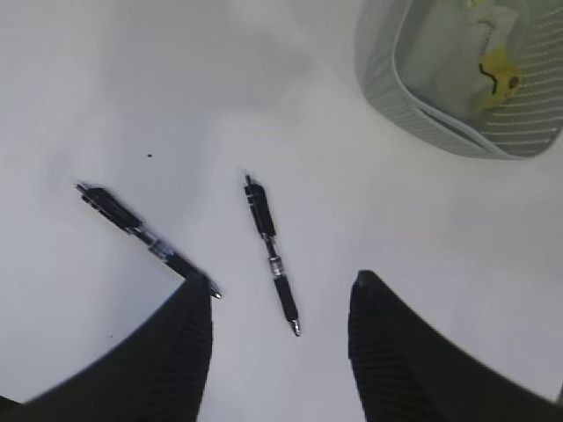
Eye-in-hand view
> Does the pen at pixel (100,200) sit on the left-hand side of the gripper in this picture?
yep
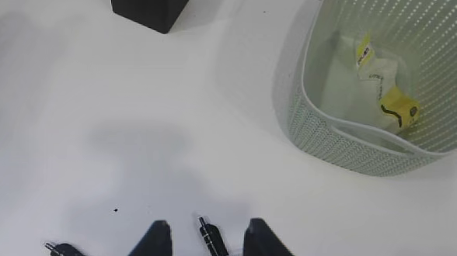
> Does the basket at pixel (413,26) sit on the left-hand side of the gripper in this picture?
nope
